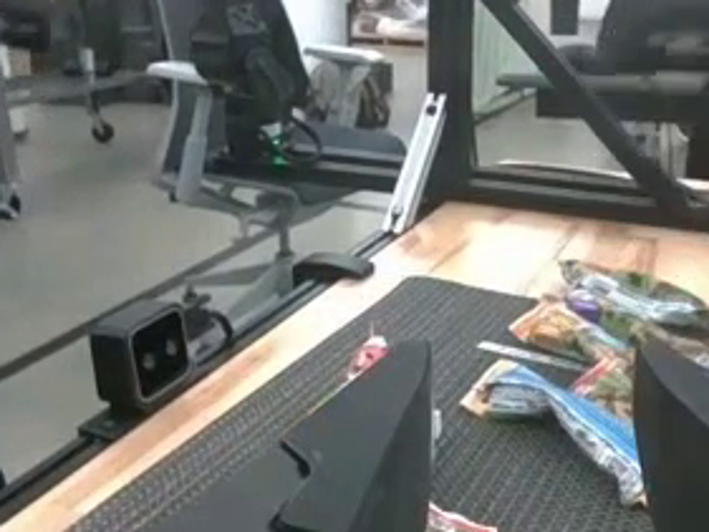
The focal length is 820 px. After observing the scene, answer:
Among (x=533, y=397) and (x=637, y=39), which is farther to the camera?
(x=533, y=397)

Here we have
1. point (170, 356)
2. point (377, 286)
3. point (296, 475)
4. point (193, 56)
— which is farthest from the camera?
point (193, 56)

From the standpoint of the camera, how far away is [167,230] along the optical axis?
3.35m

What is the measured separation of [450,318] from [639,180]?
0.29 metres

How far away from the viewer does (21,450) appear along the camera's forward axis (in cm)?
195.5

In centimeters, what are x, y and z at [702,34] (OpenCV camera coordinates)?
(15.9, -10.6, 35.4)

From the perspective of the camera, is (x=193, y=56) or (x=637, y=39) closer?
(x=637, y=39)

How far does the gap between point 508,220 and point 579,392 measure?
1.158ft

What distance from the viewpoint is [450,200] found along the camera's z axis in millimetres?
823

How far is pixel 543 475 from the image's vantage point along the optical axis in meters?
0.39

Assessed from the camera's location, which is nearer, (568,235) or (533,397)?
(533,397)

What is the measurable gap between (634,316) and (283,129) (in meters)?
0.53

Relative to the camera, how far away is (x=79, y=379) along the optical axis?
2243mm

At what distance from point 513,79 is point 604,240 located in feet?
0.67

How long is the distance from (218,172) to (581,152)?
0.44 meters

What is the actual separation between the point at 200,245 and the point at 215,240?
7.6 centimetres

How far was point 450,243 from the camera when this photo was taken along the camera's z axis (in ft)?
2.32

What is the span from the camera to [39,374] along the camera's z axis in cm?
228.7

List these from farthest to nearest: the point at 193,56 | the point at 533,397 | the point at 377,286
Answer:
1. the point at 193,56
2. the point at 377,286
3. the point at 533,397

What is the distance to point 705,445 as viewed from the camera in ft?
0.26

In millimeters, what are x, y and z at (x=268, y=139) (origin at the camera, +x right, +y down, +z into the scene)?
(-94, -144, 945)

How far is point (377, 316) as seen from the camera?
573 millimetres

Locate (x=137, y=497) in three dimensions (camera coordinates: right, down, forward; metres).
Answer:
(-0.098, 0.107, 0.397)
